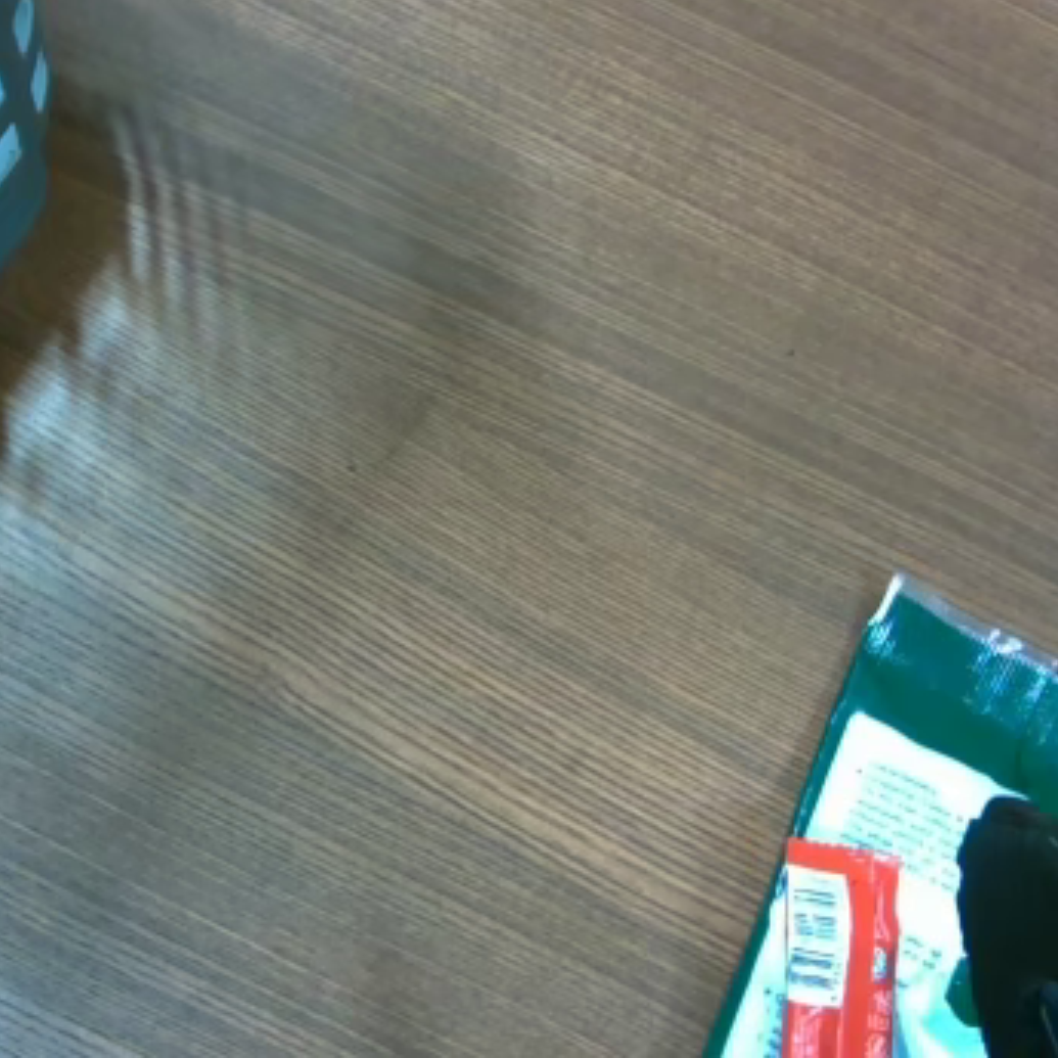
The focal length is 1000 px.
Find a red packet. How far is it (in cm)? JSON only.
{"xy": [841, 924], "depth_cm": 27.4}
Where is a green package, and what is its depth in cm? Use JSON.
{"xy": [973, 722], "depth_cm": 29.3}
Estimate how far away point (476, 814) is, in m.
0.275
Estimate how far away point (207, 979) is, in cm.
25.7
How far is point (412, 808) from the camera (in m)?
0.274
